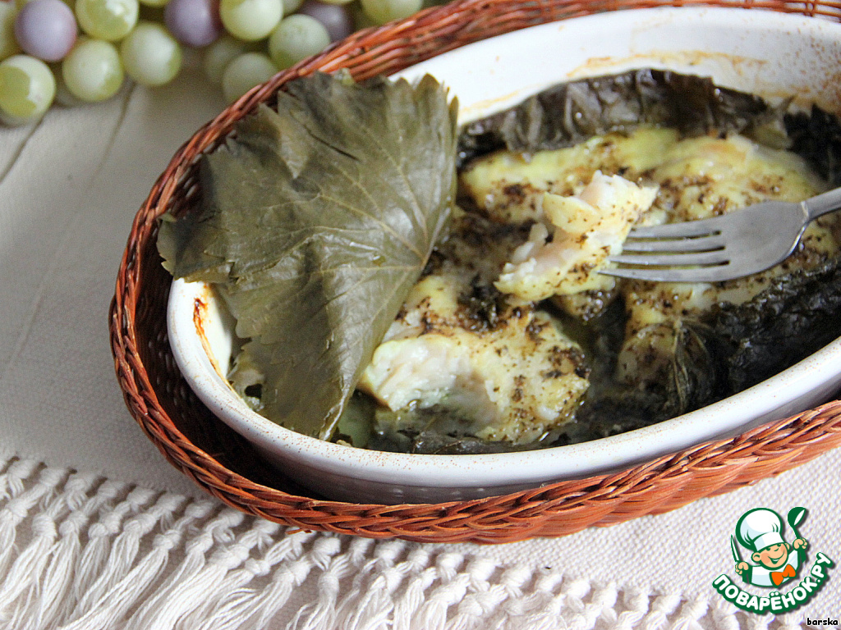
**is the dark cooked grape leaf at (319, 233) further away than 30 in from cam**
No.

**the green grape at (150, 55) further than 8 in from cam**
Yes.

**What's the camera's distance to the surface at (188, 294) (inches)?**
14.5 in.

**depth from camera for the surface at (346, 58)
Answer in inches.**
16.5 in.

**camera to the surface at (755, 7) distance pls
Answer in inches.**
17.3 in.

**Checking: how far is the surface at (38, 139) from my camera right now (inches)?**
18.5 in.

